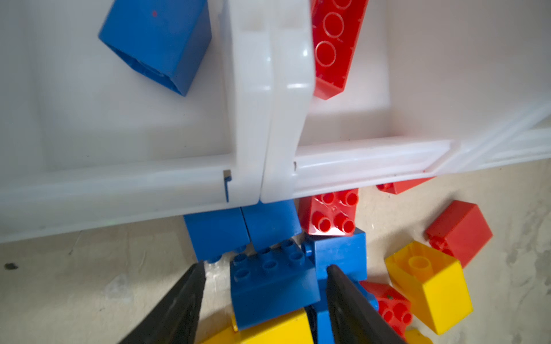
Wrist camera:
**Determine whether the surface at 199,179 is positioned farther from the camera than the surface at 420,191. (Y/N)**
N

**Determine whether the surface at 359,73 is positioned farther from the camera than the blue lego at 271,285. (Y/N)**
Y

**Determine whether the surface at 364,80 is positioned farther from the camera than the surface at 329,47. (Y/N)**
Y

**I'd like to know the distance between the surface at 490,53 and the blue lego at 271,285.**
15.0 cm

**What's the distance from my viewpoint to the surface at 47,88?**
10.2 cm

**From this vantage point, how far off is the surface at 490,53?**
9.0 cm

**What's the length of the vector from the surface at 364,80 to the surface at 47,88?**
19.0 cm

